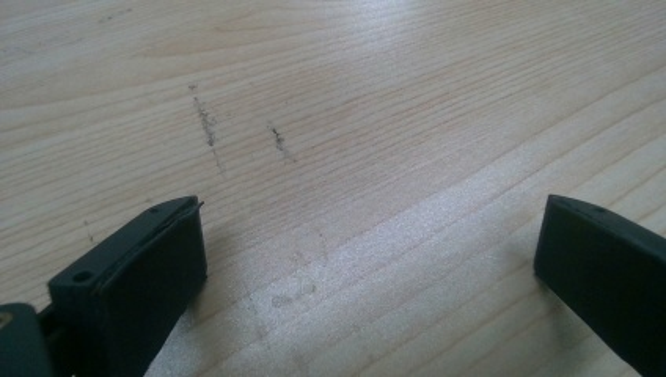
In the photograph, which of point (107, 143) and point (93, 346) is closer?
point (93, 346)

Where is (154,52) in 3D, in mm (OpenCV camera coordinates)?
(-71, -54, 135)

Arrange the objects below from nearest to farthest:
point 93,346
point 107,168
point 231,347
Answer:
point 93,346
point 231,347
point 107,168

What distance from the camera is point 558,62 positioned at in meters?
0.13

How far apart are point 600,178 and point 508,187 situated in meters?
0.03

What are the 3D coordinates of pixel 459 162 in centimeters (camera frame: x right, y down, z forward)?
(4.1, -0.8, 11.1)

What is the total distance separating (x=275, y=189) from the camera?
0.11m

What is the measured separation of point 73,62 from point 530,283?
0.18 m

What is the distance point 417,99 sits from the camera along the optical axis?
0.404ft

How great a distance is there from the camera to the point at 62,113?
0.12 metres

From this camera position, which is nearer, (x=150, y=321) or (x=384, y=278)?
(x=150, y=321)

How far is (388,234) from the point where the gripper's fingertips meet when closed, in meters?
0.02

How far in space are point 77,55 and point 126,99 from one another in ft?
0.11

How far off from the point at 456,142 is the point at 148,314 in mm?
100

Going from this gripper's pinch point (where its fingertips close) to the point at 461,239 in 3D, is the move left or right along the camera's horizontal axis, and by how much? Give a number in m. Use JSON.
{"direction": "right", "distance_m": 0.028}

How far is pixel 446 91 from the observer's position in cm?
12.5

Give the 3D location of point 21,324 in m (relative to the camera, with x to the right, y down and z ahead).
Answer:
(-0.043, 0.019, 0.047)

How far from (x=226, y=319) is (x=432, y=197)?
69 millimetres

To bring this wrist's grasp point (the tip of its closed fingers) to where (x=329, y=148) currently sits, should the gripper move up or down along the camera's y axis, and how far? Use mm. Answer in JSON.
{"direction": "up", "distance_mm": 21}

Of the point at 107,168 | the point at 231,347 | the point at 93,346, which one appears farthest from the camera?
the point at 107,168

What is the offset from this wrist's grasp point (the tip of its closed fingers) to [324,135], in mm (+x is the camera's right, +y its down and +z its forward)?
(-13, -25, 3)

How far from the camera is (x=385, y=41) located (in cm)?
13.6

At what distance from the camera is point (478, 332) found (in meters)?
0.09

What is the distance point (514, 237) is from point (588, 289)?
2.8 cm

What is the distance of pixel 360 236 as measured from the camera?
101 millimetres

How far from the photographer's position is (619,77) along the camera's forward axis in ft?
0.42

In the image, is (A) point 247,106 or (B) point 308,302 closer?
(B) point 308,302
